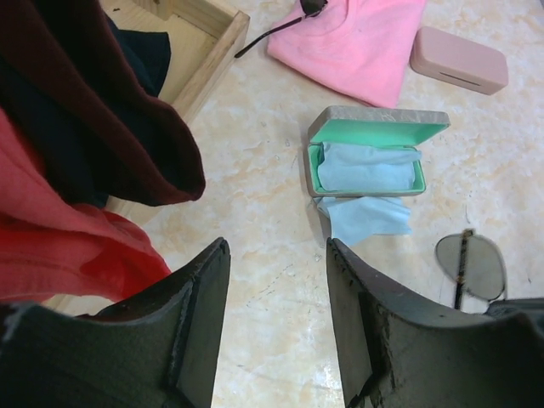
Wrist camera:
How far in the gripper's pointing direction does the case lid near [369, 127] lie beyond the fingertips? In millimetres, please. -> approximately 230 millimeters
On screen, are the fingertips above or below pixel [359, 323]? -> above
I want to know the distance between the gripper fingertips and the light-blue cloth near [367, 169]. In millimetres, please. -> approximately 312 millimeters
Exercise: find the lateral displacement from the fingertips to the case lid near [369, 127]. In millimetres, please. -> right: 103 millimeters
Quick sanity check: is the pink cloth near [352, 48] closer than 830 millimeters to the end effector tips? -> yes
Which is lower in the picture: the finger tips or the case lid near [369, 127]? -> the finger tips
